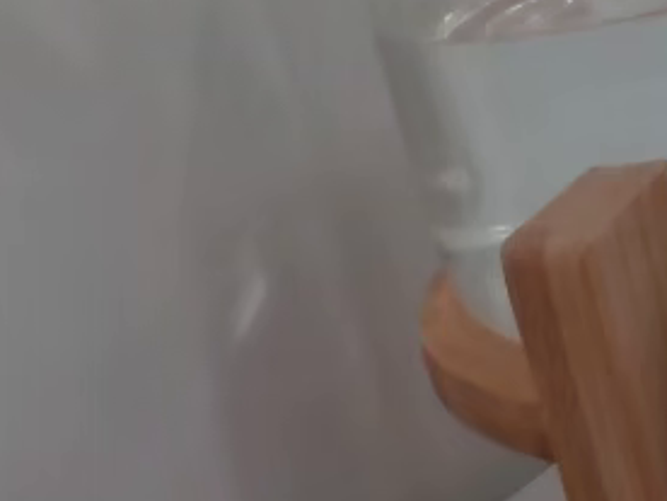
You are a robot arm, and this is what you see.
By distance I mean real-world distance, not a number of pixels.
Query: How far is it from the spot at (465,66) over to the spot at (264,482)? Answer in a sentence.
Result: From the spot at (465,66) to the spot at (264,482) it is 17.0 centimeters.
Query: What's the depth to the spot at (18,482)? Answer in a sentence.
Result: The depth at the spot at (18,482) is 33.7 centimeters.
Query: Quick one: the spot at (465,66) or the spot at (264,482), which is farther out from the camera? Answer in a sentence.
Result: Depth comparison of the spot at (264,482) and the spot at (465,66): the farther is the spot at (264,482).
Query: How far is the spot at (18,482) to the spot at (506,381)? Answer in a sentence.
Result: In the real scene, the spot at (18,482) and the spot at (506,381) are separated by 13.3 centimeters, point to point.
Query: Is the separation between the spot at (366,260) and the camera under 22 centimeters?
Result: no
